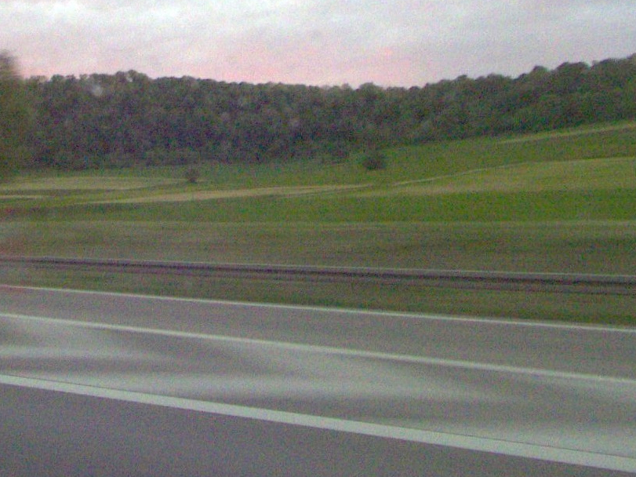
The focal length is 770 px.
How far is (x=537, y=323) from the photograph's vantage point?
45.2 feet

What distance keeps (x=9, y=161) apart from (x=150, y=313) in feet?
194

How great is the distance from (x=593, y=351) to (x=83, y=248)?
1996 cm

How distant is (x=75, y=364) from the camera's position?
807 cm

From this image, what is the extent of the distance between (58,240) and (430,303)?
15627 mm

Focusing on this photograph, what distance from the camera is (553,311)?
17.0 meters

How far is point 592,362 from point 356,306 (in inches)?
304

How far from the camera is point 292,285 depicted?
66.4ft

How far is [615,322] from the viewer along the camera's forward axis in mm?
13602

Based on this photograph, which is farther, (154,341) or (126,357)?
(154,341)

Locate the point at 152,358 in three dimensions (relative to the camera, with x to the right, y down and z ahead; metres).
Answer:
(-1.86, 1.31, 8.52)

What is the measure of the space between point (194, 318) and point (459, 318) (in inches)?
185

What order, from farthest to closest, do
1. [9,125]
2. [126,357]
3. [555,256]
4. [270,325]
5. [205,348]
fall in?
[9,125] > [555,256] > [270,325] > [205,348] > [126,357]

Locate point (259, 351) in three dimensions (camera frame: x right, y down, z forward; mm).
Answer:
(-725, 1298, 9368)

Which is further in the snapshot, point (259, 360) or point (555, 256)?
point (555, 256)

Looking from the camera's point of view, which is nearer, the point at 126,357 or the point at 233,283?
the point at 126,357

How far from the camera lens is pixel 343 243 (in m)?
22.0

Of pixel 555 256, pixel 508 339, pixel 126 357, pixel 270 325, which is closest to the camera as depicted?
pixel 126 357

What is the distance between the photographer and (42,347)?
906 centimetres

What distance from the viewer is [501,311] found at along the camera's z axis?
48.0ft

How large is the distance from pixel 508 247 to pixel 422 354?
10740 mm

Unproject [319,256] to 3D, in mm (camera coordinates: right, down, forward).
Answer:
(-24, 454, 21424)

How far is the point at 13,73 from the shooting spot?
65.6 metres
